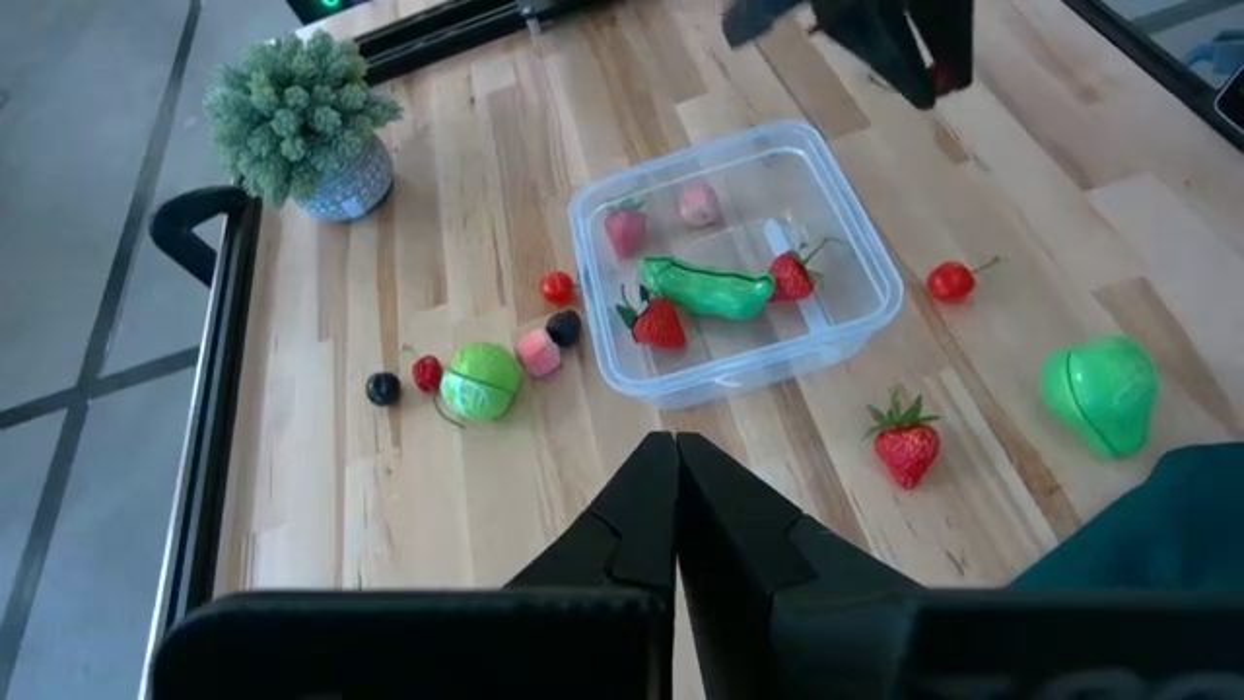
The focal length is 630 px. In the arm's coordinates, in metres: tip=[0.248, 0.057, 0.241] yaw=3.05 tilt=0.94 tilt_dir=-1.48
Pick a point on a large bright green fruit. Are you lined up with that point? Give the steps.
Large bright green fruit: pixel (481, 378)
Going straight down, the gripper lands at: (775, 653)
Gap right in the image ≈ -0.163 m
Gap up in the image ≈ 0.163 m
Image right, in the arm's axes = (cos(yaw), sin(yaw)) = (cos(3.05), sin(3.05)) = (-0.996, 0.091)
Image up, in the arm's axes = (-sin(yaw), cos(yaw)) = (-0.091, -0.996)
Move = gap right × image right + gap up × image up = -0.163 × (-0.996, 0.091) + 0.163 × (-0.091, -0.996) = (0.148, -0.177) m
New position = tip + move = (0.248, 0.057) + (0.148, -0.177) = (0.396, -0.120) m
Length of the move = √(0.148² + (-0.177)²) = 0.231 m
Lined up (within 0.02 m)? 0.231 ≥ 0.02, so no
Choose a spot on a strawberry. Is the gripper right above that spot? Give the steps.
Strawberry: pixel (904, 438)
Going straight down, the gripper lands at: (775, 653)
Gap right in the image ≈ 0.080 m
Gap up in the image ≈ 0.097 m
Image right, in the arm's axes = (cos(yaw), sin(yaw)) = (cos(3.05), sin(3.05)) = (-0.996, 0.091)
Image up, in the arm's axes = (-sin(yaw), cos(yaw)) = (-0.091, -0.996)
Move = gap right × image right + gap up × image up = 0.080 × (-0.996, 0.091) + 0.097 × (-0.091, -0.996) = (-0.089, -0.089) m
New position = tip + move = (0.248, 0.057) + (-0.089, -0.089) = (0.159, -0.032) m
Length of the move = √((-0.089)² + (-0.089)²) = 0.126 m
Lined up (within 0.02 m)? 0.126 ≥ 0.02, so no
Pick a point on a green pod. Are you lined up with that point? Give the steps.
Green pod: pixel (714, 292)
Going straight down, the gripper lands at: (775, 653)
Gap right in the image ≈ -0.010 m
Gap up in the image ≈ 0.211 m
Image right, in the arm's axes = (cos(yaw), sin(yaw)) = (cos(3.05), sin(3.05)) = (-0.996, 0.091)
Image up, in the arm's axes = (-sin(yaw), cos(yaw)) = (-0.091, -0.996)
Move = gap right × image right + gap up × image up = -0.010 × (-0.996, 0.091) + 0.211 × (-0.091, -0.996) = (-0.009, -0.211) m
New position = tip + move = (0.248, 0.057) + (-0.009, -0.211) = (0.239, -0.154) m
Length of the move = √((-0.009)² + (-0.211)²) = 0.211 m
Lined up (within 0.02 m)? 0.211 ≥ 0.02, so no
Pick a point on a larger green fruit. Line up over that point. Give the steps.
Larger green fruit: pixel (1099, 378)
Going straight down, the gripper lands at: (775, 653)
Gap right in the image ≈ 0.172 m
Gap up in the image ≈ 0.109 m
Image right, in the arm's axes = (cos(yaw), sin(yaw)) = (cos(3.05), sin(3.05)) = (-0.996, 0.091)
Image up, in the arm's axes = (-sin(yaw), cos(yaw)) = (-0.091, -0.996)
Move = gap right × image right + gap up × image up = 0.172 × (-0.996, 0.091) + 0.109 × (-0.091, -0.996) = (-0.181, -0.093) m
New position = tip + move = (0.248, 0.057) + (-0.181, -0.093) = (0.067, -0.036) m
Length of the move = √((-0.181)² + (-0.093)²) = 0.203 m
Lined up already (within 0.02 m)? 0.203 ≥ 0.02, so no
